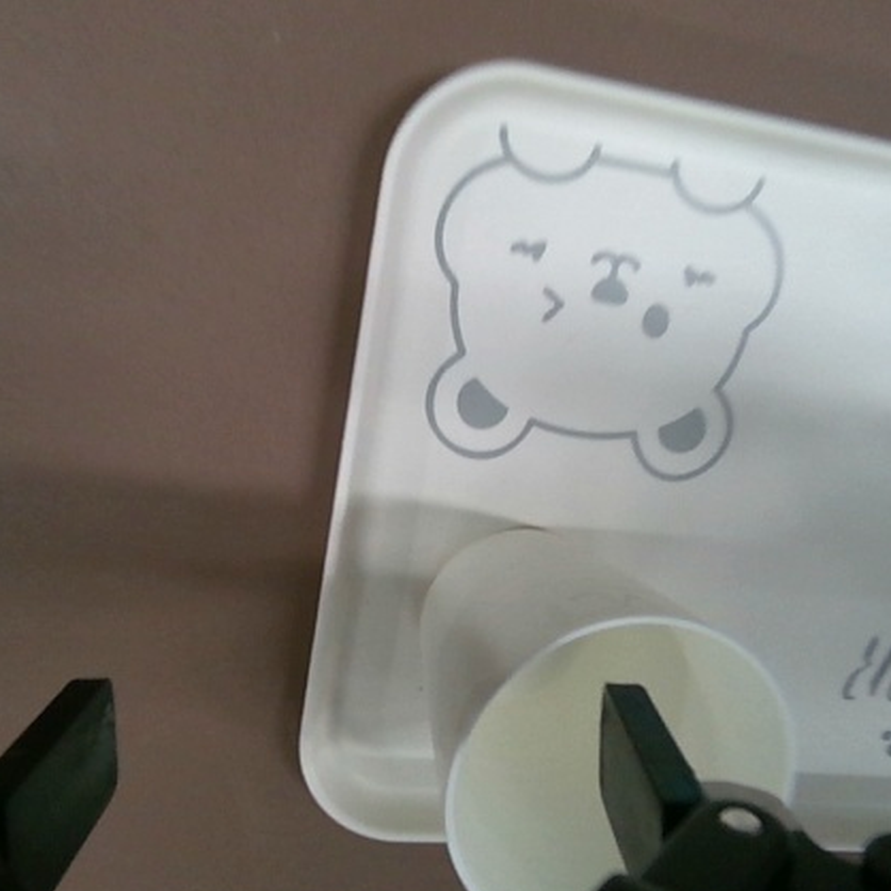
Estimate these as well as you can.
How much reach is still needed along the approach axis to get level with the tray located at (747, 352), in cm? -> 8.5 cm more.
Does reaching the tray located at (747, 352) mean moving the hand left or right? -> Right for the tray located at (747, 352).
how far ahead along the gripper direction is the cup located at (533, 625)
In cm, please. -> 1.3 cm or so.
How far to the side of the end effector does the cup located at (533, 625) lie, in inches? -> 1.4 in to the right to line up with the cup located at (533, 625).
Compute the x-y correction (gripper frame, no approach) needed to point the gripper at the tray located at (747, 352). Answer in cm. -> The sideways and vertical offset from the gripper's axis to the tray located at (747, 352) is 10.9 cm to the right and 7.4 cm up.
